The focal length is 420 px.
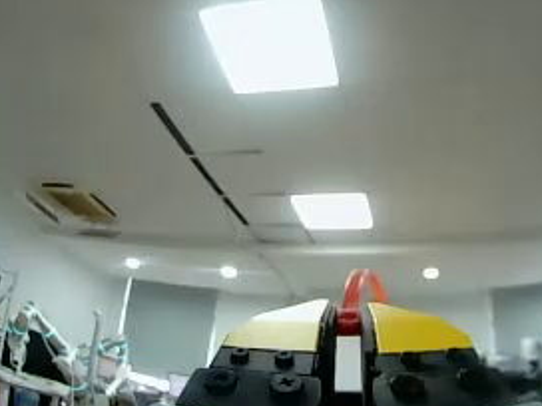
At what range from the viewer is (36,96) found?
2.663 metres

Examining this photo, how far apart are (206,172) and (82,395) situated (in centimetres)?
195.1

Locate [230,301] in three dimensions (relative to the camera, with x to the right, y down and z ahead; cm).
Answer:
(-59.6, 138.2, 579.8)

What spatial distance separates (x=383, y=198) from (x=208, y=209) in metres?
1.561

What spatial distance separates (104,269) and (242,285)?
2.253m

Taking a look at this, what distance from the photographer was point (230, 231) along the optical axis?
4.205 metres

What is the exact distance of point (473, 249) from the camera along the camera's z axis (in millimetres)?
3788

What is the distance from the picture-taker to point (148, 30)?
6.564ft

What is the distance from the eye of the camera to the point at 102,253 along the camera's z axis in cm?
535.0

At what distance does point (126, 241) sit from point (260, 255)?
1600 millimetres

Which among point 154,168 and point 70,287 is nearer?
point 154,168

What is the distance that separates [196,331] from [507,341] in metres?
4.087

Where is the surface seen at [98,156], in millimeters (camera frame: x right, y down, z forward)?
(-1421, -323, 3250)

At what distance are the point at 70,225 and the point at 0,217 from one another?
934 mm

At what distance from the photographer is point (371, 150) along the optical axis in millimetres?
2666

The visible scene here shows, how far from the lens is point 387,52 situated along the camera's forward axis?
74.76 inches

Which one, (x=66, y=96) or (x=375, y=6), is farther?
(x=66, y=96)

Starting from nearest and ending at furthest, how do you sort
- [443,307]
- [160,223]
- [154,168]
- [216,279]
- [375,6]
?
[375,6] → [154,168] → [160,223] → [443,307] → [216,279]

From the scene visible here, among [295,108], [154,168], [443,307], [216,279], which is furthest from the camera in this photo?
[216,279]

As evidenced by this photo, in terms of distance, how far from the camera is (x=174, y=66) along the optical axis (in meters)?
2.215

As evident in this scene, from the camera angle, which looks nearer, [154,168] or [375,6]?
[375,6]

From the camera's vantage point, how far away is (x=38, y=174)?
148.74 inches

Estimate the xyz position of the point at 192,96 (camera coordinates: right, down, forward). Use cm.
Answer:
(-47.9, -61.1, 242.3)
